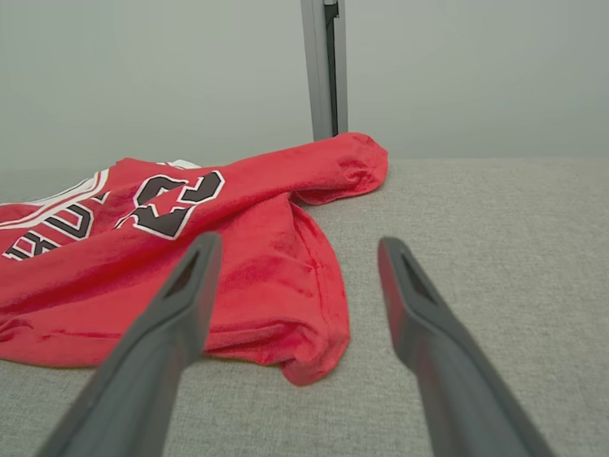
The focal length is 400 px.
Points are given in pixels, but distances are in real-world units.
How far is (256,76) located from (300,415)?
597 mm

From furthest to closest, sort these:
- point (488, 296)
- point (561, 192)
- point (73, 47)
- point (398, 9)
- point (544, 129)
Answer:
point (73, 47) > point (544, 129) > point (398, 9) > point (561, 192) > point (488, 296)

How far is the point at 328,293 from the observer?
0.797ft

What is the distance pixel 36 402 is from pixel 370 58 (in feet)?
1.97

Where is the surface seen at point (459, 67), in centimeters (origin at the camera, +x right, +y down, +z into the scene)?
(23.7, -24.7, 60.2)

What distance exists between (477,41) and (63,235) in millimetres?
590

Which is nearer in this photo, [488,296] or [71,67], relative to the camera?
[488,296]

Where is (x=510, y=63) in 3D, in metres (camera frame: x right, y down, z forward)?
(0.308, -0.247, 0.587)

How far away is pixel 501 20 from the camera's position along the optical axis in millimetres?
558

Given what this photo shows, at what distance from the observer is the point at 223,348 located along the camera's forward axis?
0.706 feet

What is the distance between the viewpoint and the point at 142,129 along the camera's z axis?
0.76m

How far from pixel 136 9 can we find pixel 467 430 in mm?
763

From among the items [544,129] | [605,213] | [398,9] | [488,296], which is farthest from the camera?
[544,129]

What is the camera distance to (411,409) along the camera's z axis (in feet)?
0.61

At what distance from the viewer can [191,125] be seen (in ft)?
2.43

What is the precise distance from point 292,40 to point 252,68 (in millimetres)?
83

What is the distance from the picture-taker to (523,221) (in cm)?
29.7

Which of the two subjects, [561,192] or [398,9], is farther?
[398,9]

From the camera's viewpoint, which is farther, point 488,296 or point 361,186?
point 361,186

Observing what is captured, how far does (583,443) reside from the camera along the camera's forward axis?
16.6 cm

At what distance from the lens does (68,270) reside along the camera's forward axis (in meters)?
0.25

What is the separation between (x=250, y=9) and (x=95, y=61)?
1.010ft

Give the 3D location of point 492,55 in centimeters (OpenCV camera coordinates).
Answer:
(28.0, -25.8, 58.5)
